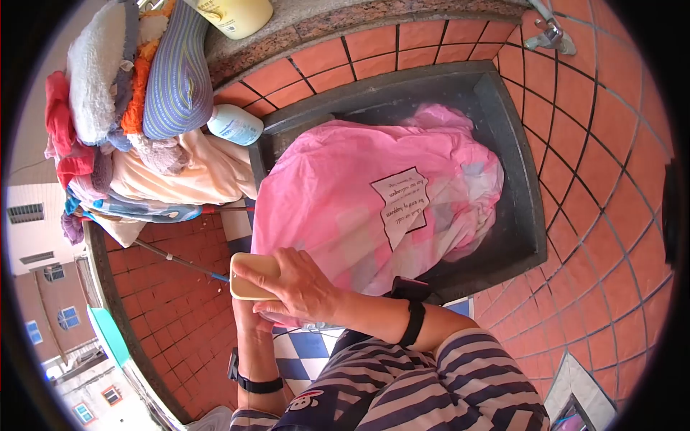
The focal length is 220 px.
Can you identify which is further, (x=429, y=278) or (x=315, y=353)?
(x=315, y=353)

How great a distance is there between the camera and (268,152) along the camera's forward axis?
56.8 cm

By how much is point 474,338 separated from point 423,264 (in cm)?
26.5

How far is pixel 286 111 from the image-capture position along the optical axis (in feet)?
1.640

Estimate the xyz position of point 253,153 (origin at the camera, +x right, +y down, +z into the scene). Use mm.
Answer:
(-229, -159, 518)

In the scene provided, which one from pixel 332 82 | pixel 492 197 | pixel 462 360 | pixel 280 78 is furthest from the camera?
pixel 492 197

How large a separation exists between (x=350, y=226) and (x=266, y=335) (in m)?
0.250

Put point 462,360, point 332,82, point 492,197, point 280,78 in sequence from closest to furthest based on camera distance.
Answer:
point 462,360, point 280,78, point 332,82, point 492,197

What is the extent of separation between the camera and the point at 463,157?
0.491 metres

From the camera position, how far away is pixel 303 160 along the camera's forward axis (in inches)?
17.59

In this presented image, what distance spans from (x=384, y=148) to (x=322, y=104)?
185 mm

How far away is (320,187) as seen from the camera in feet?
1.405

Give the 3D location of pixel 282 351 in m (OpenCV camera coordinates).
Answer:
(-0.431, 0.976, 1.319)

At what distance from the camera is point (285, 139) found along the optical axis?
1.792ft

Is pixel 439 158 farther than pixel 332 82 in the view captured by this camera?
Yes

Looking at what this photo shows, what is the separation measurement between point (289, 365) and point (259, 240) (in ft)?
4.894

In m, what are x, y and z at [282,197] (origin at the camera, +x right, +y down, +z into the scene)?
(-0.118, -0.033, 0.420)

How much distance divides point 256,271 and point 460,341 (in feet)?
1.000

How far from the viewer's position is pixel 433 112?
51.9 cm

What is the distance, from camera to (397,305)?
30.6 centimetres

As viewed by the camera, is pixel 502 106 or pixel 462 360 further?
pixel 502 106

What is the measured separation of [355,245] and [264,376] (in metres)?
0.301

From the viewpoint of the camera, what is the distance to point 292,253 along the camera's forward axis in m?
0.322
